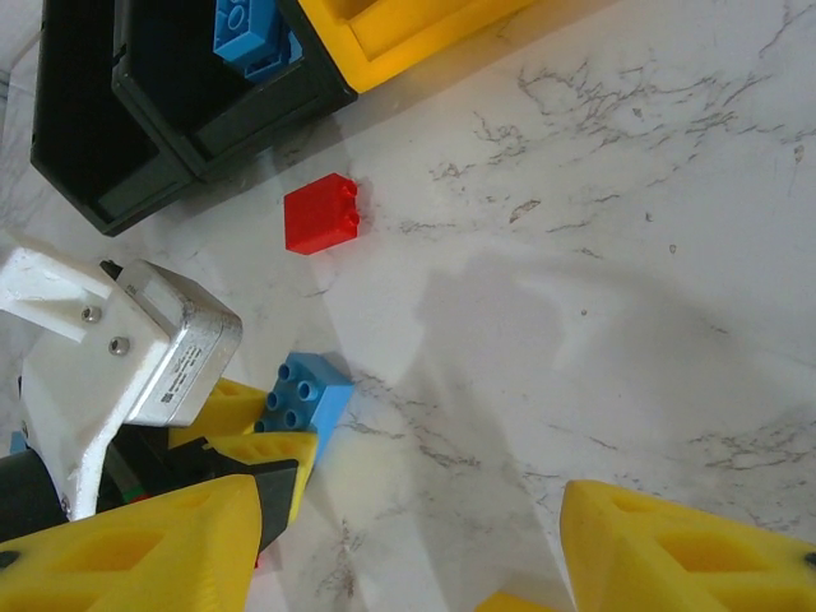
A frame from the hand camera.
Suppose a grasp at the current spot misses the red lego located at (321, 219). Seen from the camera, which side of the empty grasp is the red lego located at (321, 219) on, right or left?
Answer:
left
If you stood in front of the camera, facing it, which way, left or right, would you turn your head to look straight at the blue brick located at (247, 24)?
Answer:
right
